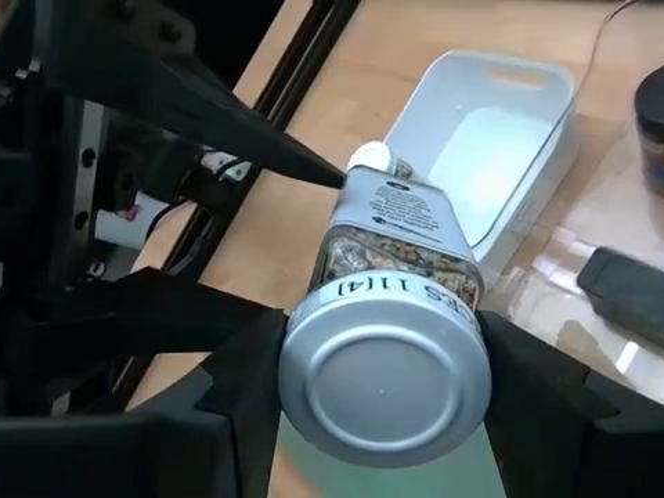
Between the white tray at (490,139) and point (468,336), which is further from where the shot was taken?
The white tray at (490,139).
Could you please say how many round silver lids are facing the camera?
There is one round silver lid facing the camera.
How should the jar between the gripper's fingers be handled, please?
Keep a firm but gentle grip on it, and lower it slowly so that it doesn't slip or get knocked.
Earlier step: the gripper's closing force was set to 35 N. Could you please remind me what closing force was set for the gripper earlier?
The gripper's closing force was set to 35 N.
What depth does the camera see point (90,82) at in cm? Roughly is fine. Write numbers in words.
Eleven centimetres.
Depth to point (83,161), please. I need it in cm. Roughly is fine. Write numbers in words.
Fourteen centimetres.
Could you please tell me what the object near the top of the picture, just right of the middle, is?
An empty white plastic bin
